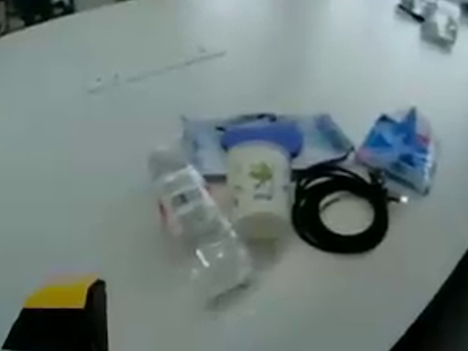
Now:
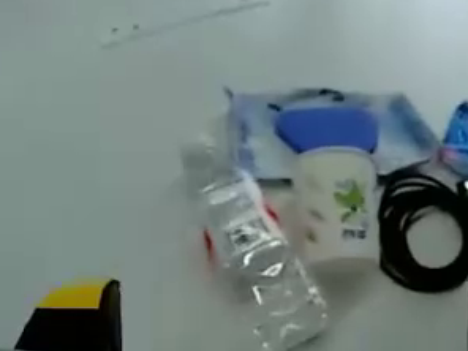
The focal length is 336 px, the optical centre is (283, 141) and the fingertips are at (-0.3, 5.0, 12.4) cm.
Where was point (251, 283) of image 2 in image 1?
[194, 248]
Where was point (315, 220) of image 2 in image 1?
[237, 192]
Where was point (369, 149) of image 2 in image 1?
[291, 151]
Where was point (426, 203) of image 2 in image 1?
[339, 188]
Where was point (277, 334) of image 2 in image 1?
[214, 282]
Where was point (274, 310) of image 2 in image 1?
[211, 265]
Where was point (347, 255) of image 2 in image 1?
[257, 211]
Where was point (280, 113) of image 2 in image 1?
[225, 132]
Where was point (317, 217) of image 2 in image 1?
[238, 189]
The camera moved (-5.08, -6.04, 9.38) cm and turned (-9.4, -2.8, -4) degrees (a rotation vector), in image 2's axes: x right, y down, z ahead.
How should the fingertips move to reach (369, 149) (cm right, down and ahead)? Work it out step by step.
In image 1: (291, 151)
Lens distortion: small
With the camera's turn undone = (291, 151) rotated by (9.4, 2.8, 4) degrees = (309, 97)
Parallax in x = 309 - 369 = -60 px
Pixels from centre = 309 - 283 = 26 px
Depth = (focal length × move right - pixels from centre × move ahead) / parallax = (336 × (-5.08) - 26 × 9.38) / (-60) = (-1706.88 - 243.88) / (-60) = -1950.76 / (-60) = 32.5 cm
Right of the camera = (x - centre x) × depth / focal length = (369 - 283) × 32.5 / 336 = 8.3 cm
Down from the camera = (y - centre y) × depth / focal length = (149 - 141) × 32.5 / 336 = 0.8 cm
From the fingertips = (right, down, depth) - fingertips = (8.3, 0.8, 32.5) - (-0.3, 5.0, 12.4) = (8.6, -4.2, 20.1) cm
Between the fingers? no
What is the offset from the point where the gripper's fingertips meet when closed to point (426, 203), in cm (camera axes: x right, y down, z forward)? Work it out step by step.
In image 1: (339, 188)
Lens distortion: too large to triangulate
Depth ≈ 29.2 cm
Right of the camera ≈ 13.4 cm
Down from the camera ≈ 5.8 cm
From the fingertips = (right, down, depth) - fingertips = (13.4, 5.8, 29.2) - (-0.3, 5.0, 12.4) = (13.7, 0.8, 16.8) cm
Between the fingers? no
